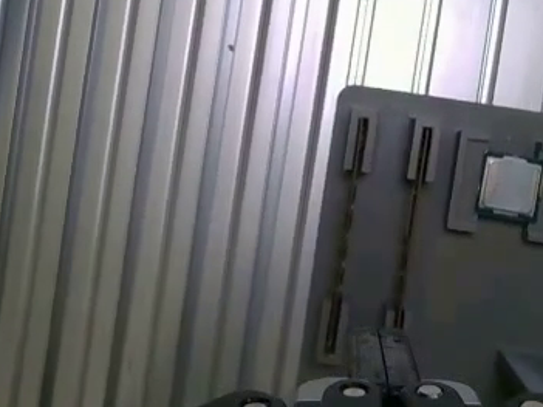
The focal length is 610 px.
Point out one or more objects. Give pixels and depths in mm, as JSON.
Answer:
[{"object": "ram", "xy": [406, 235], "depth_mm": 357}]

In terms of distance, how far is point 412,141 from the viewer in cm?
33.2

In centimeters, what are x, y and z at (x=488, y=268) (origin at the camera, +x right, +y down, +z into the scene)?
(12.8, 3.8, 35.4)

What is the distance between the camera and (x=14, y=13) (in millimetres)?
379

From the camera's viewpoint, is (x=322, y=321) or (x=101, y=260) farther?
(x=101, y=260)

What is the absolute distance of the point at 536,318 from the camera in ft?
1.162

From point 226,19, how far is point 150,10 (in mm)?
46

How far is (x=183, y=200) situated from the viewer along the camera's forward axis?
14.88 inches

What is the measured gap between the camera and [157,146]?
376mm

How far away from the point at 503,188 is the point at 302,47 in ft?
0.473

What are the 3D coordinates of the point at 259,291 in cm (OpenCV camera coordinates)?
(-0.7, 5.3, 37.8)

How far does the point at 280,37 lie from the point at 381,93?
6.9 centimetres

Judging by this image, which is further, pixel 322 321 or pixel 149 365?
pixel 149 365

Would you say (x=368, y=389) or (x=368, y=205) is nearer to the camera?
(x=368, y=389)

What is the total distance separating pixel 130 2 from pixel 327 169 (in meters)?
0.157

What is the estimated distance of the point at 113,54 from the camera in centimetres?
37.5

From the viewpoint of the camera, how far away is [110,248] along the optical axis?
385 millimetres

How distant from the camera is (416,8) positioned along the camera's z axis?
0.352 metres
